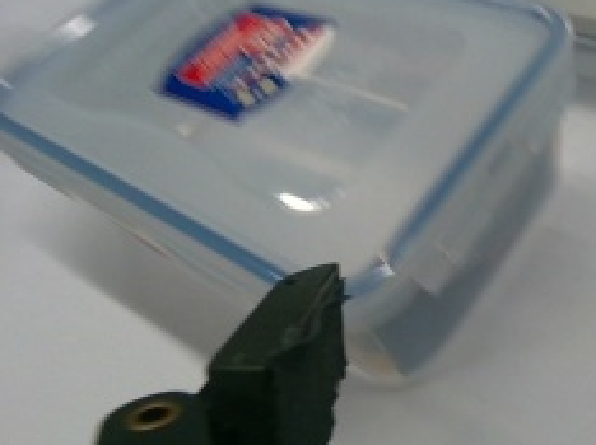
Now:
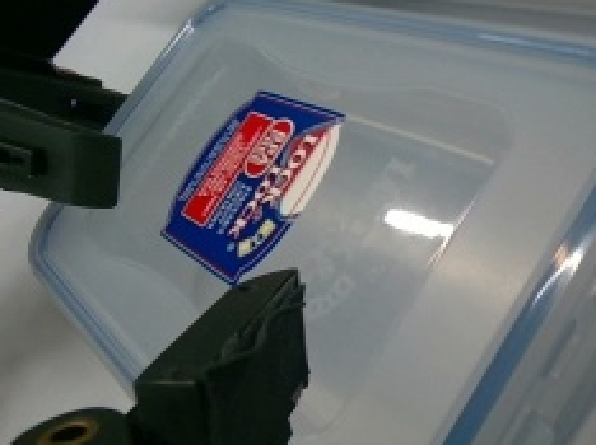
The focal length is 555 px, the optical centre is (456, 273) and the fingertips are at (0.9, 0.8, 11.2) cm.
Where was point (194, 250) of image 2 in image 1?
[191, 99]
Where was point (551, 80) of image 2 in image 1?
[494, 18]
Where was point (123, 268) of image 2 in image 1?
[106, 115]
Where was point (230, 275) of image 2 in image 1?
[233, 118]
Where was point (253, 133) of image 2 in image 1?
[249, 26]
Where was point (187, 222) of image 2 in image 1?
[183, 81]
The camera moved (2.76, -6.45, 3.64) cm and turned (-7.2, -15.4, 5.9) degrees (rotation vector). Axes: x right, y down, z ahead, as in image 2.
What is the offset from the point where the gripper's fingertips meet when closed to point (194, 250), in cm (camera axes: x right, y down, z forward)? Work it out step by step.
Same point in image 1: (191, 99)
Lens distortion: small
Without the rotation = (191, 99) rotated by (7.2, 15.4, -5.9) degrees = (331, 58)
Disparity in y = 58 - 250 = -192 px
Pixels from centre = 58 - 273 = -215 px
Depth = (focal length · move down - pixels from centre · move ahead) / disparity = (555 · (-6.45) - (-215) · 3.64) / (-192) = (-3579.75 - (-782.6)) / (-192) = -2797.15 / (-192) = 14.6 cm
Right of the camera = (x - centre x) · depth / focal length = (194 - 456) · 14.6 / 555 = -6.9 cm
Down from the camera = (y - centre y) · depth / focal length = (250 - 273) · 14.6 / 555 = -0.6 cm
From the fingertips = (right, down, depth) - fingertips = (-6.9, -0.6, 14.6) - (0.9, 0.8, 11.2) = (-7.8, -1.4, 3.4) cm
Is that point where the fingertips would close? no
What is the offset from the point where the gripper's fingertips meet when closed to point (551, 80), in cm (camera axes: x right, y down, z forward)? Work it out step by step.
Same point in image 1: (494, 18)
Lens distortion: small
Without the rotation = (494, 18) rotated by (7.2, 15.4, -5.9) degrees = (624, -100)
Disparity in y = -100 - 80 = -180 px
Pixels from centre = -100 - 273 = -373 px
Depth = (focal length · move down - pixels from centre · move ahead) / disparity = (555 · (-6.45) - (-373) · 3.64) / (-180) = (-3579.75 - (-1357.72)) / (-180) = -2222.03 / (-180) = 12.3 cm
Right of the camera = (x - centre x) · depth / focal length = (551 - 456) · 12.3 / 555 = 2.1 cm
Down from the camera = (y - centre y) · depth / focal length = (80 - 273) · 12.3 / 555 = -4.3 cm
From the fingertips = (right, down, depth) - fingertips = (2.1, -4.3, 12.3) - (0.9, 0.8, 11.2) = (1.2, -5.1, 1.1) cm
Is that point where the fingertips would close? no
